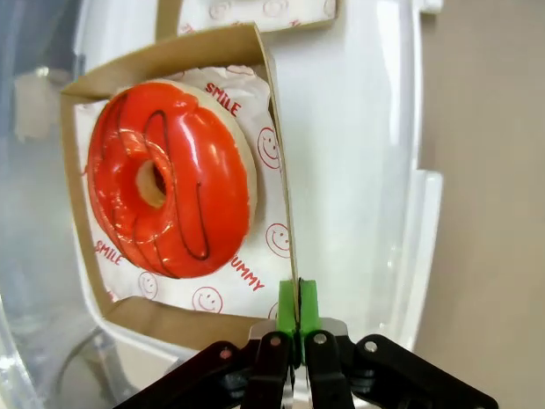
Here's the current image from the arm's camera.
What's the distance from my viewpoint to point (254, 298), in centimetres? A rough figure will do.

About 15 cm.

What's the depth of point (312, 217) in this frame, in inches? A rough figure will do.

Approximately 8 in.

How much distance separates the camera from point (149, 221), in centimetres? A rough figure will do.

Its depth is about 13 cm.

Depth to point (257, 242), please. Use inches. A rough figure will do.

Maybe 6 in.

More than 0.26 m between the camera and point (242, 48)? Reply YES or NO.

NO.

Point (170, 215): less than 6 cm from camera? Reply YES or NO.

NO.

